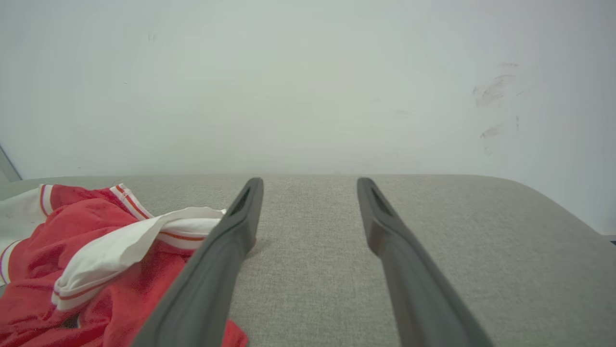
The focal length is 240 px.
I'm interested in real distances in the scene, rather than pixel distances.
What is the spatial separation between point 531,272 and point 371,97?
40.8 cm

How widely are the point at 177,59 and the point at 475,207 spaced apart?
25.06 inches

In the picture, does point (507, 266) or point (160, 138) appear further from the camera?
point (160, 138)

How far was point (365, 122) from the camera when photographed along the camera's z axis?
547mm

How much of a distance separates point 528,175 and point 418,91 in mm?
367

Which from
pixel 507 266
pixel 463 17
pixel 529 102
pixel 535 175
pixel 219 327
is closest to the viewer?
pixel 219 327

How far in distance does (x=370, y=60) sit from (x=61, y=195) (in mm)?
542

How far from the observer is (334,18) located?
46.2cm

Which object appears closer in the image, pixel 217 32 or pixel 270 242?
pixel 270 242

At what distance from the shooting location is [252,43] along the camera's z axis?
0.494 metres

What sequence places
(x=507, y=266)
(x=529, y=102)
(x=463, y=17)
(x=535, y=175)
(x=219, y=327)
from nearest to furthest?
(x=219, y=327) → (x=507, y=266) → (x=463, y=17) → (x=529, y=102) → (x=535, y=175)

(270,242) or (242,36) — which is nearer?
(270,242)

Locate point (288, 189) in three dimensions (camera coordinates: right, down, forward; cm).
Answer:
(-2.9, 2.9, 37.2)

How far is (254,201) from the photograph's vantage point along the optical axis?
0.315 ft

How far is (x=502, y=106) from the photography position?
50.7 centimetres

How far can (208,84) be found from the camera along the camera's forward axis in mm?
539

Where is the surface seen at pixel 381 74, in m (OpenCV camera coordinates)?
(0.158, -0.207, 0.500)

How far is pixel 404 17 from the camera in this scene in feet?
1.478

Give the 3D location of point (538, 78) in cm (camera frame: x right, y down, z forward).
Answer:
(49.1, -19.7, 47.7)

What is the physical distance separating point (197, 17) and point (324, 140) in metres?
0.378

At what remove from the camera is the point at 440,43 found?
46.5cm

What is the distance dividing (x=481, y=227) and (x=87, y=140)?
917 mm

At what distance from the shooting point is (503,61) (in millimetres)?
469
